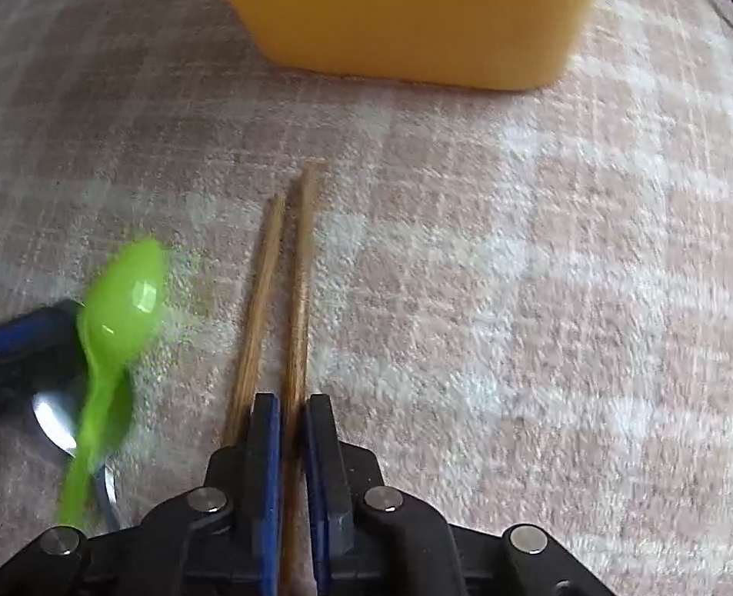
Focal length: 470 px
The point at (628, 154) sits 14 cm from the camera.
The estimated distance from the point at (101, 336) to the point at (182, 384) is 3 cm.
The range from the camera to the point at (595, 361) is 12 cm.
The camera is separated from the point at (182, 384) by 13 cm.
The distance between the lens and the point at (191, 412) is 13 cm.
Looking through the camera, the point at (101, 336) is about 12 cm away.
